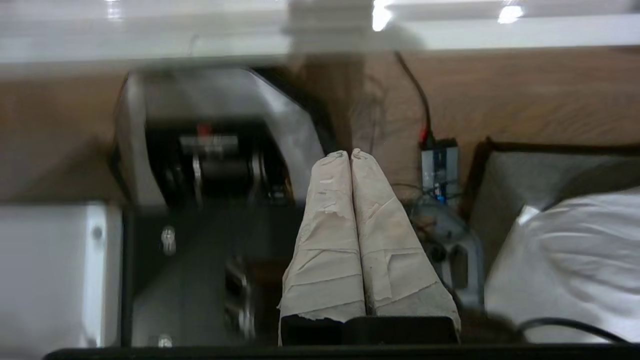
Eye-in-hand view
distance from camera to the spot at [130, 174]: 74.5 cm
the spot at [232, 31] camera distance: 20.4 cm
closest to lens, the spot at [510, 216] or the spot at [110, 304]: the spot at [110, 304]
nearer of the spot at [224, 100] and the spot at [362, 102]: the spot at [224, 100]
depth to the spot at [462, 93]: 80.2 cm
true distance the spot at [224, 100] to the spot at [110, 304]: 42.2 cm
the spot at [130, 174] to the spot at [462, 93] straight line: 82.8 cm
